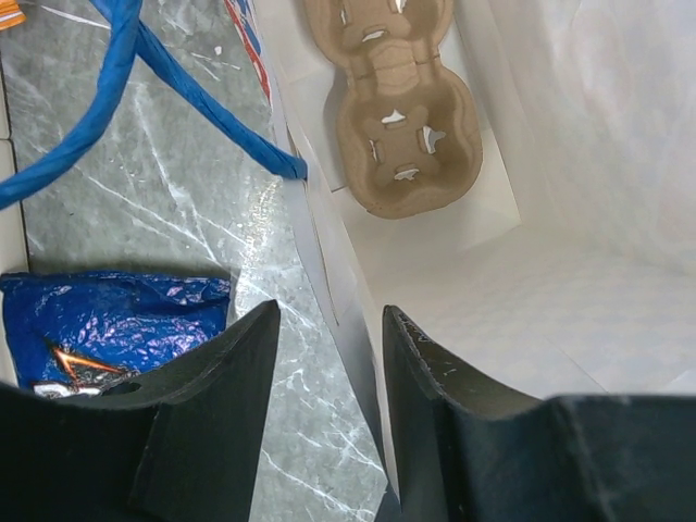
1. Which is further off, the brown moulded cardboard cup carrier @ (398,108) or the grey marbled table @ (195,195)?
The grey marbled table.
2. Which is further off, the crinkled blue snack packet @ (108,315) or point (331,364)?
Point (331,364).
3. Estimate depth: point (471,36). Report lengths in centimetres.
33.9 cm.
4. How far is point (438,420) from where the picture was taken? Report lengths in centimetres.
6.2 cm.
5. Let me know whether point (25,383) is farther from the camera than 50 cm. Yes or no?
No.
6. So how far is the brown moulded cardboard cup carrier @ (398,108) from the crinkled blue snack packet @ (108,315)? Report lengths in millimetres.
282 mm.
